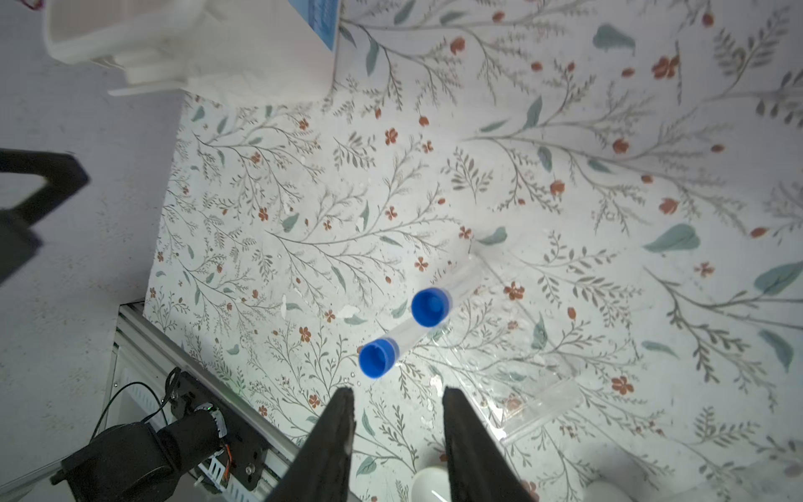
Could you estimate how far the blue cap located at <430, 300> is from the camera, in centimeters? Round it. 12
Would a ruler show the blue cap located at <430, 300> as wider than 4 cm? no
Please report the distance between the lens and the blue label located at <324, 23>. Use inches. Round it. 12
